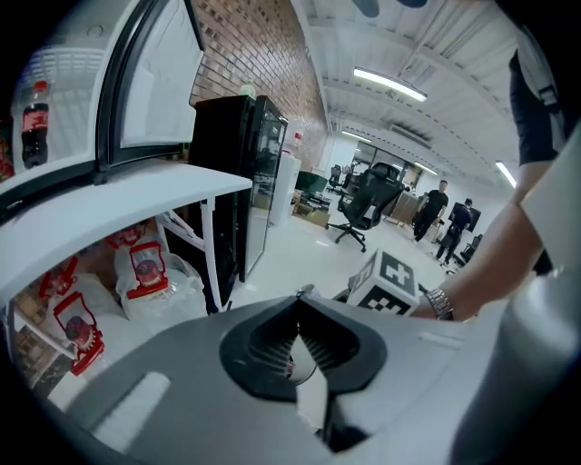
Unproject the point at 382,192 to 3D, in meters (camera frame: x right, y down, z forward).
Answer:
(0.947, -0.401, 1.291)

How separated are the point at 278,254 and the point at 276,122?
39.76 inches

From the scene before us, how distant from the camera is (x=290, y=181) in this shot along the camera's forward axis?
1.45 m

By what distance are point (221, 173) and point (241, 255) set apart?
55.6 centimetres

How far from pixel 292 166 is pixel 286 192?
27.9 centimetres

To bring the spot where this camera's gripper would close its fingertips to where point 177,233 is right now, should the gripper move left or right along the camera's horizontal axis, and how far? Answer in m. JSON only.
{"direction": "left", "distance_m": 0.455}

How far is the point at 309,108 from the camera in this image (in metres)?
1.97

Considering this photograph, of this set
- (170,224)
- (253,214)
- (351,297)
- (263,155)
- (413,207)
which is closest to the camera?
(351,297)

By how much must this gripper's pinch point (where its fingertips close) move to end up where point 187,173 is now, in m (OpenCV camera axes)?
(-0.250, -0.182, 0.142)

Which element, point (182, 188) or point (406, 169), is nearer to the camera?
point (182, 188)

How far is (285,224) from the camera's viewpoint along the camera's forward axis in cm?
177.2

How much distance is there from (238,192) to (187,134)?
33.5cm

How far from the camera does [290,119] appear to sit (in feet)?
4.07

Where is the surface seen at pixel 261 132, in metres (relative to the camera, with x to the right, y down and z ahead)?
(-0.132, -0.405, 0.486)

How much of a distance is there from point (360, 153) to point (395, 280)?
5.57 metres

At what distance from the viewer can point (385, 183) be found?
123.5cm

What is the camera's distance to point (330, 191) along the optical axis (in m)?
4.99

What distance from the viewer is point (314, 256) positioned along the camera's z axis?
1.36 metres

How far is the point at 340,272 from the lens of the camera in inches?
49.25

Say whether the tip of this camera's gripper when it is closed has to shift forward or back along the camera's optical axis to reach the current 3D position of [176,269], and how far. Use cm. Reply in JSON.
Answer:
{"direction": "forward", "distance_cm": 23.8}

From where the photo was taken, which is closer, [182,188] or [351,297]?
[351,297]

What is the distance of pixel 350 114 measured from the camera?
3.26 meters

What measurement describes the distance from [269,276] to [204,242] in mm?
679

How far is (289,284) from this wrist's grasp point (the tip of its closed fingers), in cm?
93.9

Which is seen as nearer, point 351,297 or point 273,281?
point 351,297

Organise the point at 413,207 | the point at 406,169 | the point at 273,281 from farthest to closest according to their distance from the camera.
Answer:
the point at 406,169, the point at 413,207, the point at 273,281

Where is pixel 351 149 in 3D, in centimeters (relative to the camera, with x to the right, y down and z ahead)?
(208.2, -293.3, 431.7)
